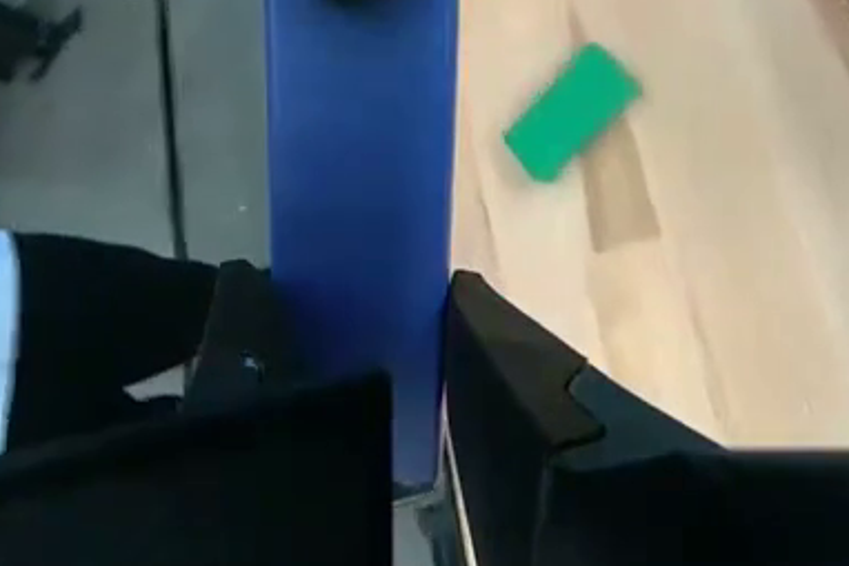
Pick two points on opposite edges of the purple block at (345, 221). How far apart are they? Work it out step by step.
Physical span: about 2.4 cm
Endpoints: (270, 221), (450, 221)
Apparent span = 450 - 270 = 180 px
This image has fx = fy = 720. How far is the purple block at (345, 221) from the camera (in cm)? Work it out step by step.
Depth = focal length * physical span / apparent span = 720 * 2.4 / 180 = 9.6 cm
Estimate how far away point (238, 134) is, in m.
2.02
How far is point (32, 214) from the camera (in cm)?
298.2
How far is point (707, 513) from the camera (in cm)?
3.8
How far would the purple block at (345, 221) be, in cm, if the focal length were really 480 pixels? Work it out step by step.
Depth = focal length * physical span / apparent span = 480 * 2.4 / 180 = 6.4 cm
